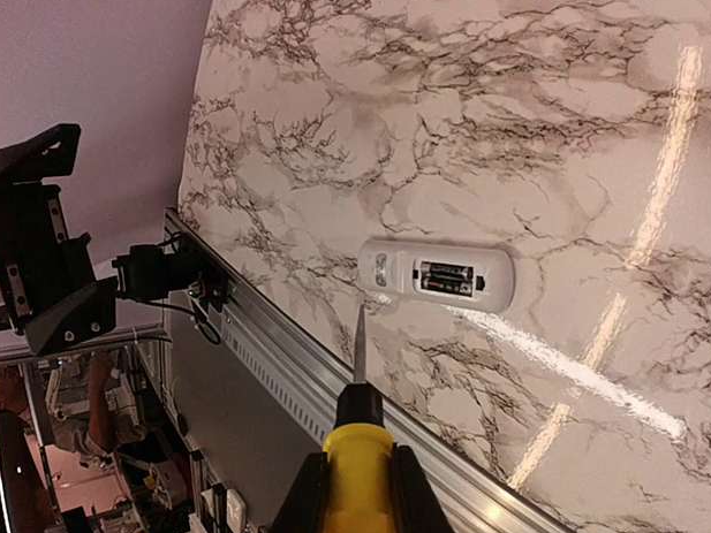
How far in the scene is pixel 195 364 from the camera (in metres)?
0.733

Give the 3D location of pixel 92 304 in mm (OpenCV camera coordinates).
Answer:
(-149, 22, 191)

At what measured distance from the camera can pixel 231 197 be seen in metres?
0.551

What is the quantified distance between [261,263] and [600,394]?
41.4 centimetres

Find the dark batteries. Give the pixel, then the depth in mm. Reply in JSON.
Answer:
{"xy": [447, 276], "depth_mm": 287}

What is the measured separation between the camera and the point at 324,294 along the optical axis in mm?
419

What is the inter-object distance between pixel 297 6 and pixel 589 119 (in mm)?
367

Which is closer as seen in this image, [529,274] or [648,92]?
[648,92]

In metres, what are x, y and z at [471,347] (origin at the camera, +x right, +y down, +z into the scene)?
(0.091, 0.063, 0.299)

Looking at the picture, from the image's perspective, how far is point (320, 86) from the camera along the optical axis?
0.393 m

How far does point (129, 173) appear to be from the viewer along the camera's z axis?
0.673 meters

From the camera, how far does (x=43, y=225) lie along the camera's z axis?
21.7cm

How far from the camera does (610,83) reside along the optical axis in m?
0.200

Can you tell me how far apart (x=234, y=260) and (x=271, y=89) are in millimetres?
247

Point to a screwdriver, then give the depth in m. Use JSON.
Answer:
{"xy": [358, 452], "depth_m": 0.085}

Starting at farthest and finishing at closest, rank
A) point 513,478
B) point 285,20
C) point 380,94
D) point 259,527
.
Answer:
point 259,527 → point 285,20 → point 380,94 → point 513,478

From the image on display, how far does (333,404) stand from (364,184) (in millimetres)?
243

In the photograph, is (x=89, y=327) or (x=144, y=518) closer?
(x=89, y=327)

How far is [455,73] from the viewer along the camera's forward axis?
0.281 meters
